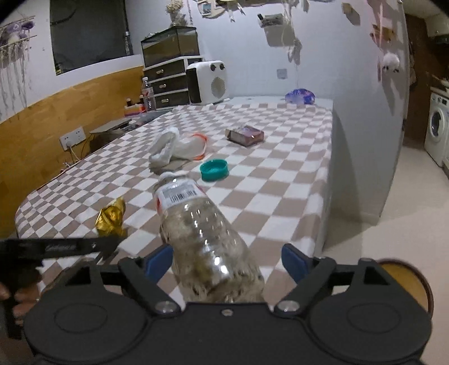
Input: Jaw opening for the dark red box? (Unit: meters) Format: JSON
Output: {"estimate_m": 0.092}
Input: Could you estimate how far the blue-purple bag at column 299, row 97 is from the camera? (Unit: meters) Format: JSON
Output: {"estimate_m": 0.741}
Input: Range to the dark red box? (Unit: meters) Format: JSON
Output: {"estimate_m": 0.457}
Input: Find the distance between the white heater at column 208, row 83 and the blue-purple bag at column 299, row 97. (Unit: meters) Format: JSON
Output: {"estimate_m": 0.442}
